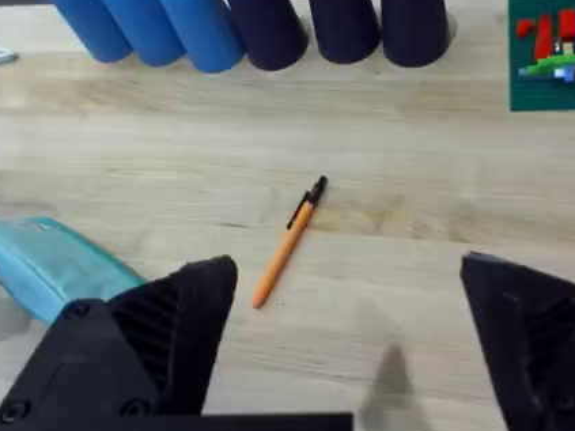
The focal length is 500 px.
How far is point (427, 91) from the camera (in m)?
0.524
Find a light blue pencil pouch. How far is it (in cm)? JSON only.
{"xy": [55, 267], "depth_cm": 43.6}
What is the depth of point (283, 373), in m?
0.436
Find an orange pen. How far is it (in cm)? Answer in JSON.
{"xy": [307, 204], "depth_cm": 48.8}
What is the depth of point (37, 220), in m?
0.522
